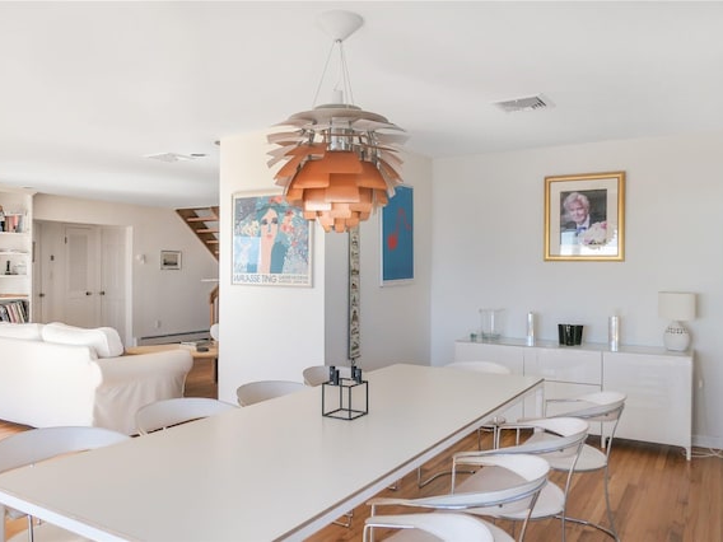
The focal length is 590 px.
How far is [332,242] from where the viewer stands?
4575 mm

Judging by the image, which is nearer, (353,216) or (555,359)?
(353,216)

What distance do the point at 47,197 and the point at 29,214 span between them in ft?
1.71

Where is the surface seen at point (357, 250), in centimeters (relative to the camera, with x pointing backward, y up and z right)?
(-484, 17, -3)

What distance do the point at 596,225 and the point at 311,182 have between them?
351 centimetres

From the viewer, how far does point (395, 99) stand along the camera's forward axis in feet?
11.9

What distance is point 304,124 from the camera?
7.56 ft

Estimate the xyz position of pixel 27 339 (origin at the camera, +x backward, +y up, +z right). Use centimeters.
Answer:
(-511, -58, -284)

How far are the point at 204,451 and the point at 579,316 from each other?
3.88 m

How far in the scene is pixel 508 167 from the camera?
5.41m

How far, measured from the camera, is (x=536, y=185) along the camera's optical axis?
5.28 m

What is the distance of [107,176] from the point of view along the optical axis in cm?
700

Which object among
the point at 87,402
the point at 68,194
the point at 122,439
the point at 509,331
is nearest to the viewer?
the point at 122,439

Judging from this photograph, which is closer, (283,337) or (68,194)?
(283,337)

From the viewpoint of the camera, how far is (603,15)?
2.44 metres

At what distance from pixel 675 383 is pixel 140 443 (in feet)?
12.5

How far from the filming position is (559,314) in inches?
204

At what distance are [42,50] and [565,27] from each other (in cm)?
245

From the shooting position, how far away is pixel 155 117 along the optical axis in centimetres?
420

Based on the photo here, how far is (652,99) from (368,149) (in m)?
2.25

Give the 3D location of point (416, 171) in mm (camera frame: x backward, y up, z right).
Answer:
(-5561, 937, 521)

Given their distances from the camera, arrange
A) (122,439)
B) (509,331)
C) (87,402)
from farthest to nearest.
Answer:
(509,331), (87,402), (122,439)
